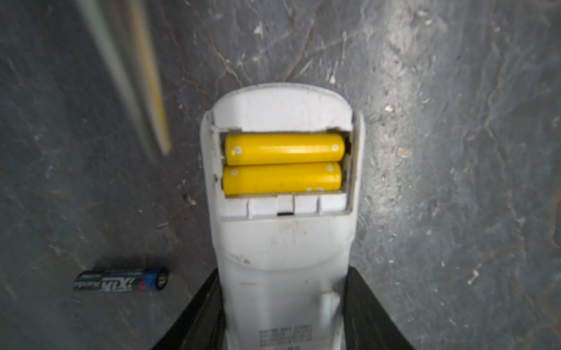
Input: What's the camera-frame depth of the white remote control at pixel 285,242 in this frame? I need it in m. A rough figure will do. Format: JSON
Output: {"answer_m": 0.08}
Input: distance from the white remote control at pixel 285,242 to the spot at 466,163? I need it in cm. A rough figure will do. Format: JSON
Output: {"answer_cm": 8}
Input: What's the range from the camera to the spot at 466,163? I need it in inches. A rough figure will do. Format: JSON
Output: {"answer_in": 3}
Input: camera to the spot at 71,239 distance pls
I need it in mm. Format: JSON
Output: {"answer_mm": 100}
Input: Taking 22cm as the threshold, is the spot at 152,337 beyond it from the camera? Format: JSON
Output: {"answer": false}
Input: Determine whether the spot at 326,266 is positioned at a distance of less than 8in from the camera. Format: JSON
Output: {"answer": true}
